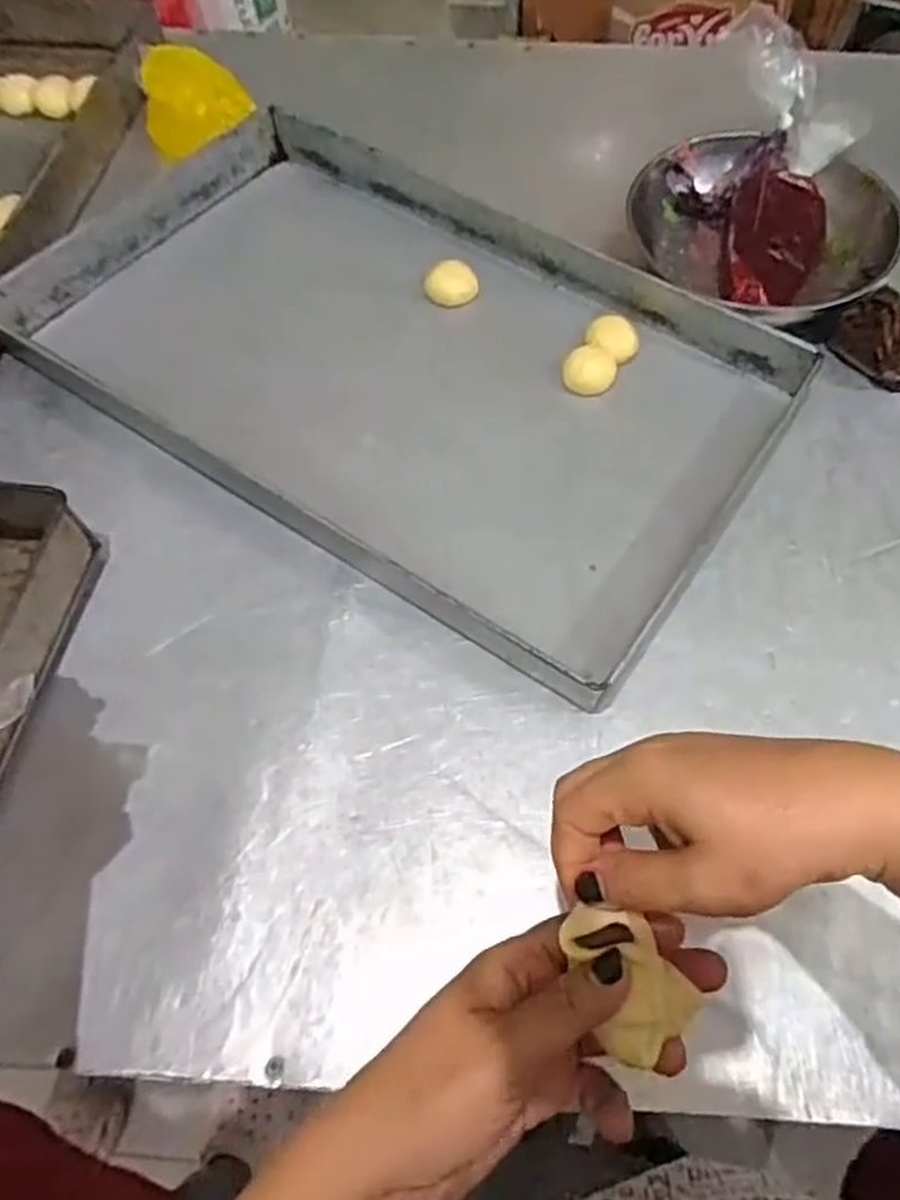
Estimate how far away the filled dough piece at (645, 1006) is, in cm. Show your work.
Opposite edges: (575, 904), (677, 1038)
Actual size ≈ 6.4 cm
Size in pixels = √((677 − 575)² + (1038 − 904)²) = 168 px
Focal length ≈ 800 px
Distance = focal length × actual size / size in pixels = 800 × 6.4 / 168 = 30.5 cm
